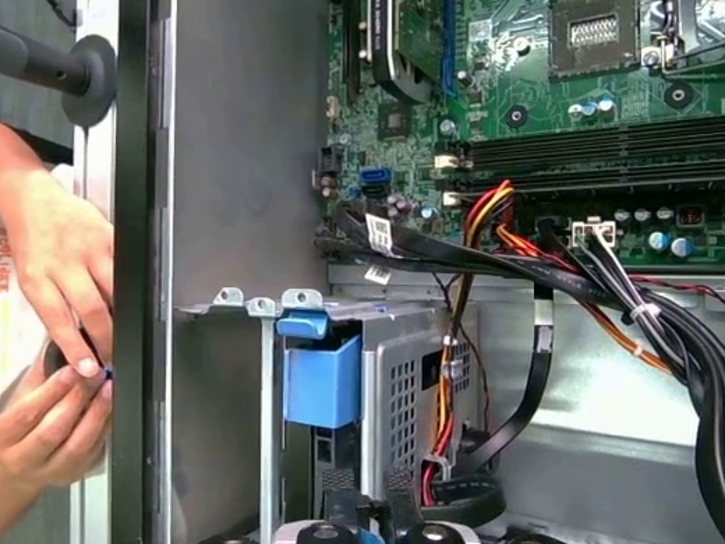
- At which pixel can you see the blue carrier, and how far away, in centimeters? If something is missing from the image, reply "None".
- (321, 377), 19.2 cm
